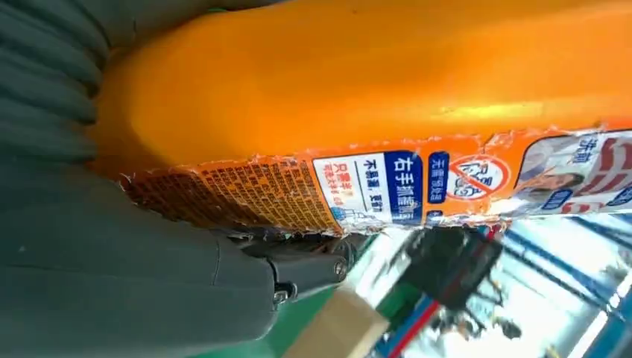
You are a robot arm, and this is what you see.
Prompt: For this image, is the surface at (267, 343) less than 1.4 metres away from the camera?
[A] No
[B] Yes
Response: B

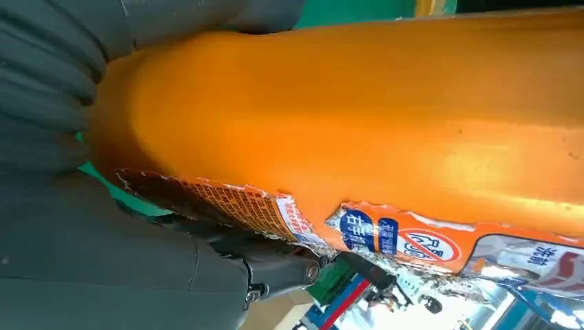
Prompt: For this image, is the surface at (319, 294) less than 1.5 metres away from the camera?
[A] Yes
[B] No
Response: B

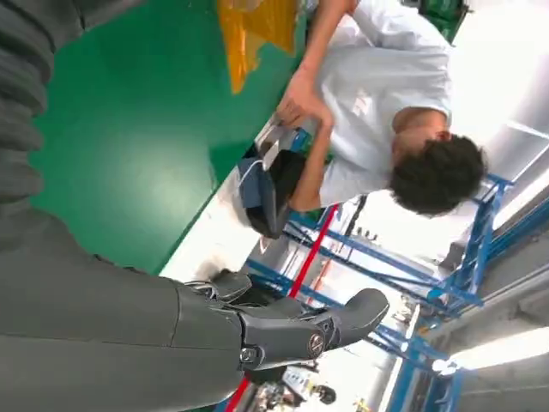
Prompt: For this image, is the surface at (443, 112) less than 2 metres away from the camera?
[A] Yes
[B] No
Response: A

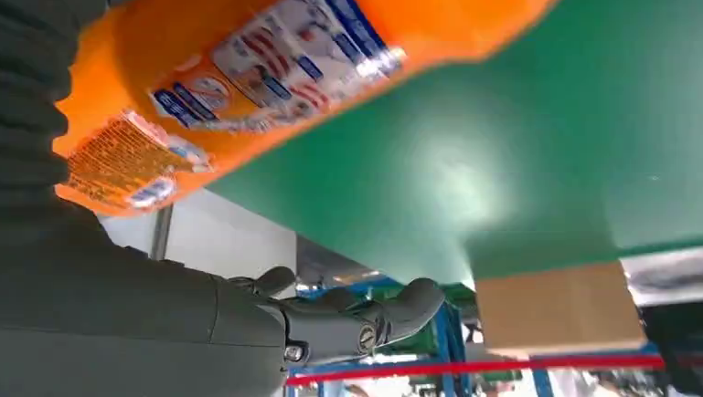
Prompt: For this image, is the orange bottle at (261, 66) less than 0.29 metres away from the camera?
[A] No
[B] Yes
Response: B

